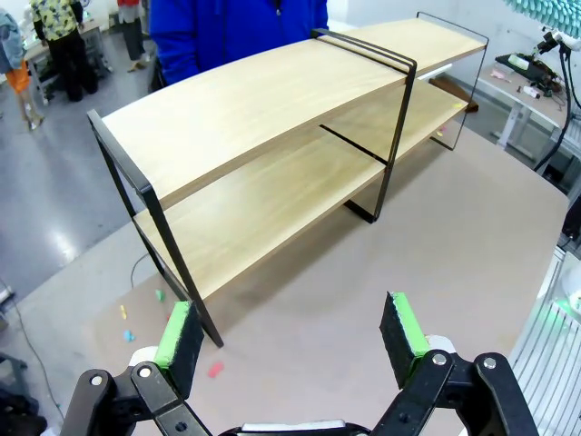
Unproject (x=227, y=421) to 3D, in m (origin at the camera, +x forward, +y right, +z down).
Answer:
(0.440, -0.097, 0.306)

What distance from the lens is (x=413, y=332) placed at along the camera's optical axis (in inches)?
4.24

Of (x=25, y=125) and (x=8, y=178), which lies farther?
(x=25, y=125)

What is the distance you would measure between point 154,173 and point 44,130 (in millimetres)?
3023

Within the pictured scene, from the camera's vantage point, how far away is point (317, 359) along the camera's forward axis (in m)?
0.509

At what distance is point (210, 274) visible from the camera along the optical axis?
42.8 cm

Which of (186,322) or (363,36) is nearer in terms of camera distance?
(186,322)

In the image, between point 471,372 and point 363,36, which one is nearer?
point 471,372

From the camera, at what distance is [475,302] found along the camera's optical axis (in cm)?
56.7

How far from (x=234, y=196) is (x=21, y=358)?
1.412 metres

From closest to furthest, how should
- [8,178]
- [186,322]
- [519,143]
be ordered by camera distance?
[186,322], [8,178], [519,143]

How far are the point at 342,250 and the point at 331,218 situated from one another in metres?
0.085

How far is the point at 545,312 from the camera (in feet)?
2.215

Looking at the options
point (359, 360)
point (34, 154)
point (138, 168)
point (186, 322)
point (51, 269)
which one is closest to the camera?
point (186, 322)

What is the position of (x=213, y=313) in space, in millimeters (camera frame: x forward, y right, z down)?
(560, -136, 161)

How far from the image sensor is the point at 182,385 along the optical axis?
10.3 centimetres

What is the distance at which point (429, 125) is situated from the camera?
661mm

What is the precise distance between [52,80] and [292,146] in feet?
11.422

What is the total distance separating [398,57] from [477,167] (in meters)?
0.542

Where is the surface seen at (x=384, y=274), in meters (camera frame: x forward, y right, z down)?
(0.612, 0.181, 0.100)

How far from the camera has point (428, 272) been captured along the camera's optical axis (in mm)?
615

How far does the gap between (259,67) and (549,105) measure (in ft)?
5.951

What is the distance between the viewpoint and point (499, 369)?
0.266 feet
